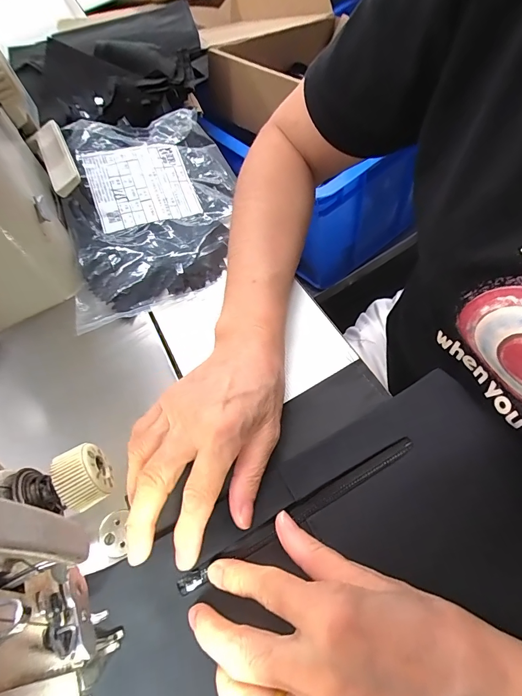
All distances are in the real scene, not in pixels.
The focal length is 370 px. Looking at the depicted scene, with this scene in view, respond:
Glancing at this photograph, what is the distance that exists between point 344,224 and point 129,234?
0.315 m

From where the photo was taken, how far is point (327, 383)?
25.9cm

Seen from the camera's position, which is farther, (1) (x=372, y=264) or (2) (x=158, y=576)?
(1) (x=372, y=264)

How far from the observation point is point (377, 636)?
5.73 inches

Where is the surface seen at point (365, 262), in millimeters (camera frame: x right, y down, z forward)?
(180, -146, 636)

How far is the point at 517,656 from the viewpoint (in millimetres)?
147

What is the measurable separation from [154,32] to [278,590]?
59.9 cm

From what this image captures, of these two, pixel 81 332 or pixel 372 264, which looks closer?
pixel 81 332

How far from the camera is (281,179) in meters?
0.296

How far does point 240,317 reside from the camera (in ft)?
0.838

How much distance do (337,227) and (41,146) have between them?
0.355 metres

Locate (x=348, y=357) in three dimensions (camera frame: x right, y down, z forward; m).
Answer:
(0.063, 0.007, 0.268)

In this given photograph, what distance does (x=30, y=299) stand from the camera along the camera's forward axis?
32.5 cm

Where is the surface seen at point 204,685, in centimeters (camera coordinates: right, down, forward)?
(-2.8, 16.6, 18.2)

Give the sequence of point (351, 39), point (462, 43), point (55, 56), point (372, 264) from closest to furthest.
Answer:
point (462, 43) → point (351, 39) → point (55, 56) → point (372, 264)

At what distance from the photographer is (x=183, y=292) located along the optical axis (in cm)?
31.8

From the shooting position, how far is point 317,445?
235 mm

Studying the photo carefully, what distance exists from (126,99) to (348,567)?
18.26 inches

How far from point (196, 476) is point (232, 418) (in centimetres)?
3.6

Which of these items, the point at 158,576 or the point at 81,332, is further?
the point at 81,332

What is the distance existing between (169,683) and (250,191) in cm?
32.0

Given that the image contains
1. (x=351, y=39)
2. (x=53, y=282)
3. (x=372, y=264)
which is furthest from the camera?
(x=372, y=264)

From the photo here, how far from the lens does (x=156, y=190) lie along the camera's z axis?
0.342 metres
